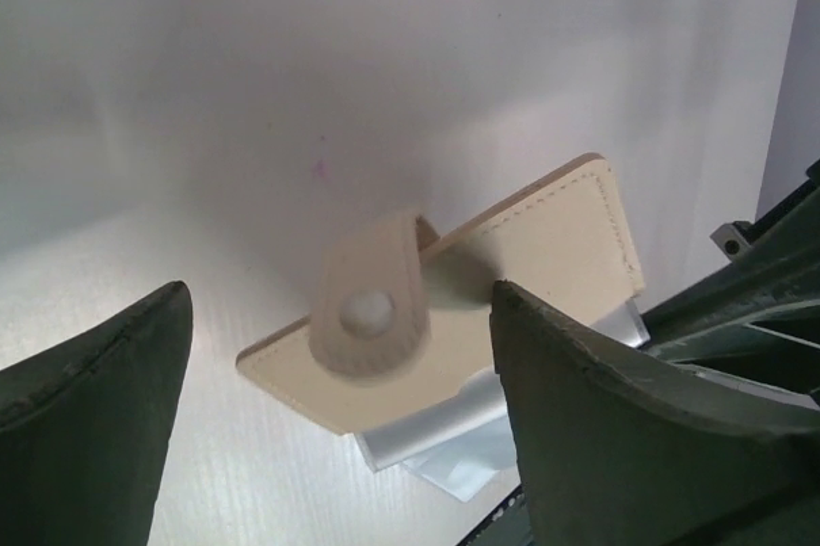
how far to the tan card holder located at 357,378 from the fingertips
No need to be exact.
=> Approximately 1 in.
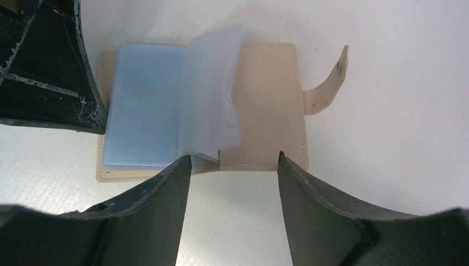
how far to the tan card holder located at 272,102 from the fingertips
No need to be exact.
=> Approximately 2 in.
